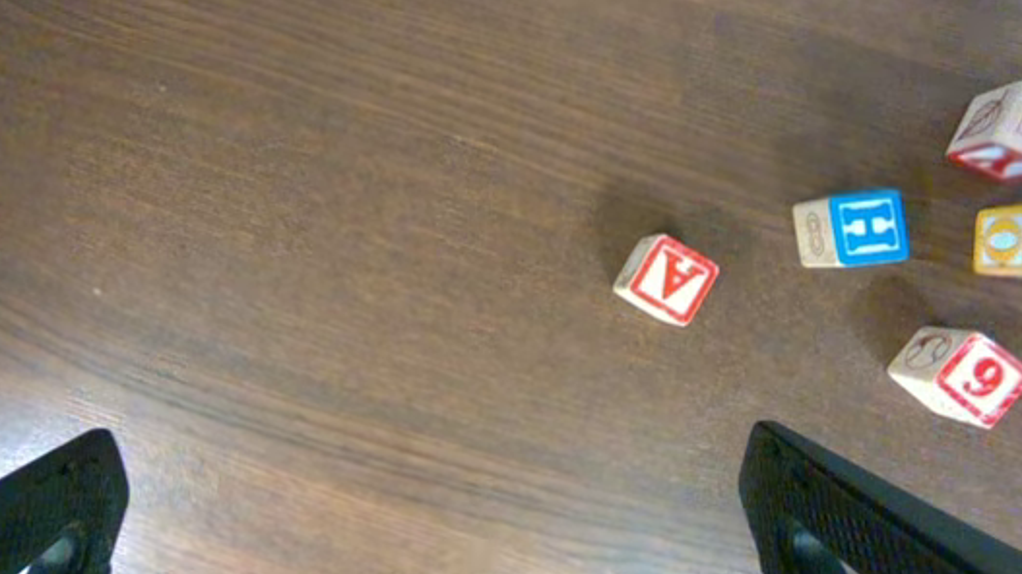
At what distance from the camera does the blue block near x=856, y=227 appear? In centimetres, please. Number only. 27
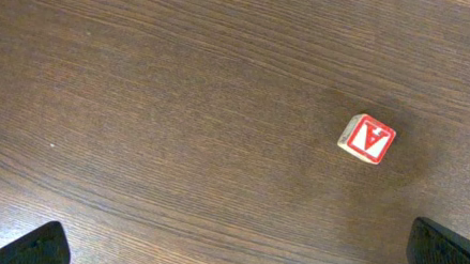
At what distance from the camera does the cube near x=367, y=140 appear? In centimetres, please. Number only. 27
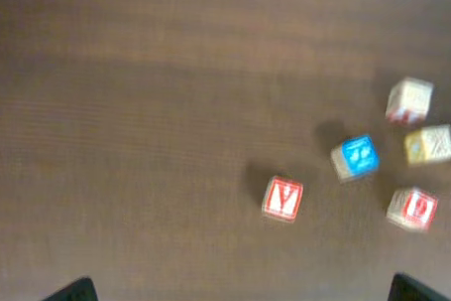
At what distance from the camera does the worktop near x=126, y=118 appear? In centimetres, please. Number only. 33
